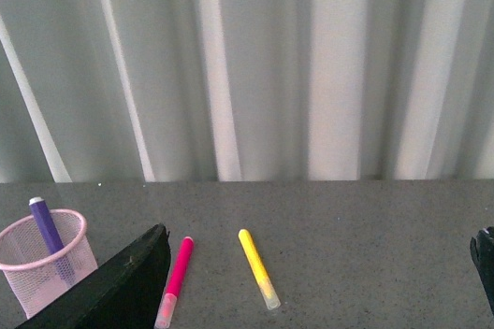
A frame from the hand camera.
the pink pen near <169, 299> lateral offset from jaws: left: 14.0cm
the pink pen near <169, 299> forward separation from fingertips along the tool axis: 20.5cm
